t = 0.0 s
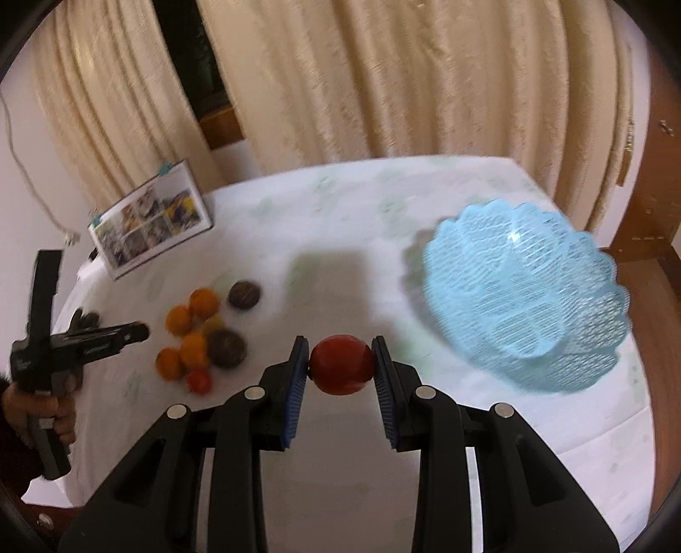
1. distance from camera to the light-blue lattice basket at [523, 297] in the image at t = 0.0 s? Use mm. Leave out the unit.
217
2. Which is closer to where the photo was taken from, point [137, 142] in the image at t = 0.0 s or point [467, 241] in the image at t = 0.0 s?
point [467, 241] in the image at t = 0.0 s
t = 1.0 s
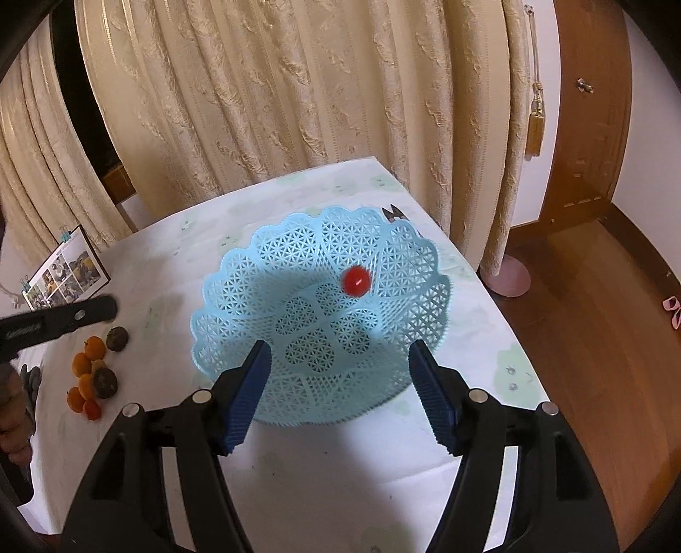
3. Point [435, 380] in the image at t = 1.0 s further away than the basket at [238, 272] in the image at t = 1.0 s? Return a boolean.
False
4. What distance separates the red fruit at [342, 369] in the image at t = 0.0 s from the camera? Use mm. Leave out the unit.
107
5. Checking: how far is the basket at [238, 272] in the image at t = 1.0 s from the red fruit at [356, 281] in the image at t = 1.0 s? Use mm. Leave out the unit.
119
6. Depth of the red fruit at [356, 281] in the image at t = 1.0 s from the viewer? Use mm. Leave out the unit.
239
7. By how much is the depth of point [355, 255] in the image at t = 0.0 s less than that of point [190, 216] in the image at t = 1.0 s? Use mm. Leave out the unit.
131
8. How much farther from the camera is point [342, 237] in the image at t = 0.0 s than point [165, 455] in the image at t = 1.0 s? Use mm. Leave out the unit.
175
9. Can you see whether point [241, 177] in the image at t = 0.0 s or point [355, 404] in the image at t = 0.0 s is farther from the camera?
point [241, 177] in the image at t = 0.0 s
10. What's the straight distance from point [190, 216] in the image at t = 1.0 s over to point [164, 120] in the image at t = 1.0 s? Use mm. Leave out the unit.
314
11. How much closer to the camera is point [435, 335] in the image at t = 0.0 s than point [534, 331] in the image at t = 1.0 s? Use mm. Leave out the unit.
655
